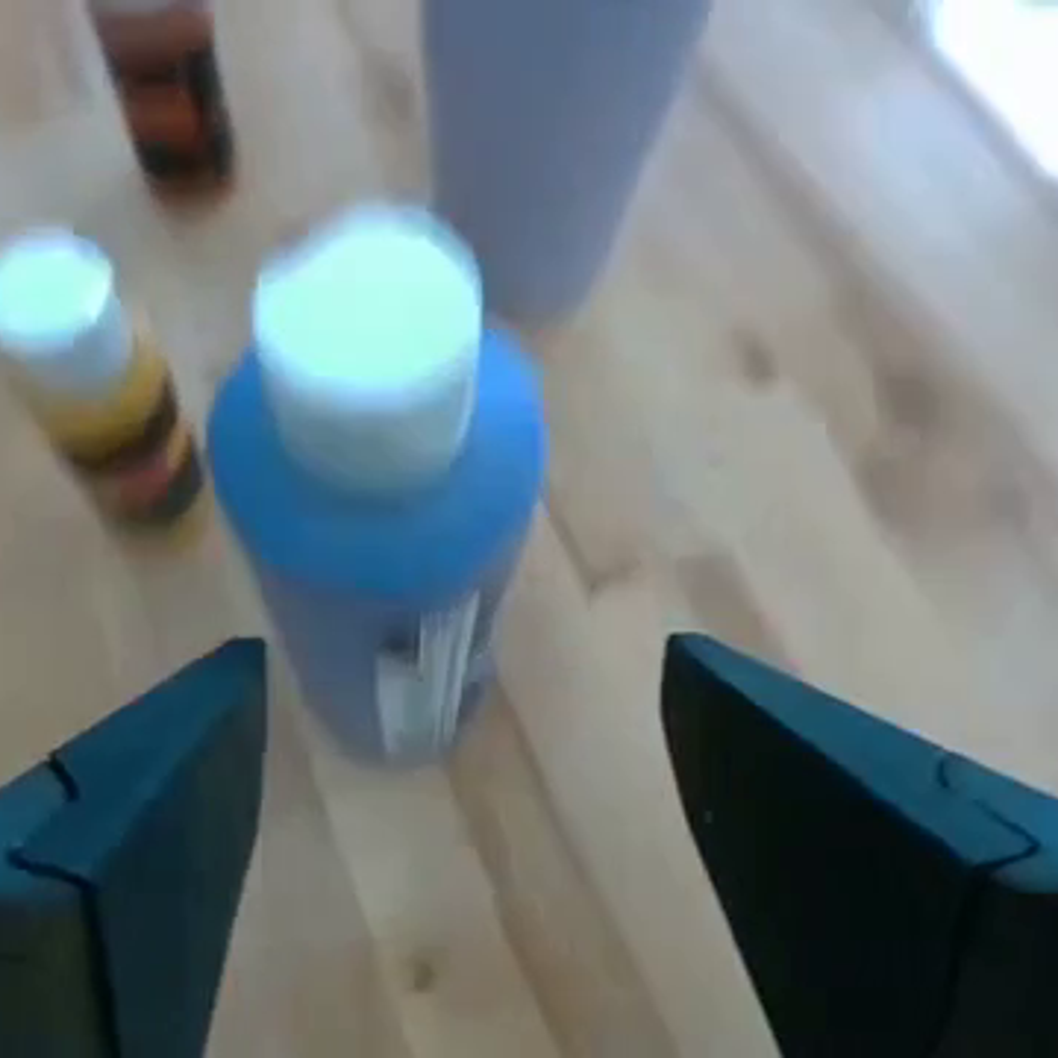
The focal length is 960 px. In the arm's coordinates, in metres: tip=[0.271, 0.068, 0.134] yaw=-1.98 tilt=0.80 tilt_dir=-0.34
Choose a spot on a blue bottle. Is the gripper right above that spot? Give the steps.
Blue bottle: pixel (377, 486)
Going straight down, the gripper lands at: (479, 838)
Gap right in the image ≈ -0.012 m
Gap up in the image ≈ 0.021 m
Image right, in the arm's axes = (cos(yaw), sin(yaw)) = (cos(-1.98), sin(-1.98)) = (-0.398, -0.917)
Image up, in the arm's axes = (-sin(yaw), cos(yaw)) = (0.917, -0.398)
Move = gap right · image right + gap up · image up = -0.012 · (-0.398, -0.917) + 0.021 · (0.917, -0.398) = (0.024, 0.003) m
New position = tip + move = (0.271, 0.068) + (0.024, 0.003) = (0.295, 0.071) m
Distance to move = √(0.024² + 0.003²) = 0.024 m
Lined up (within 0.02 m)? 0.024 ≥ 0.02, so no
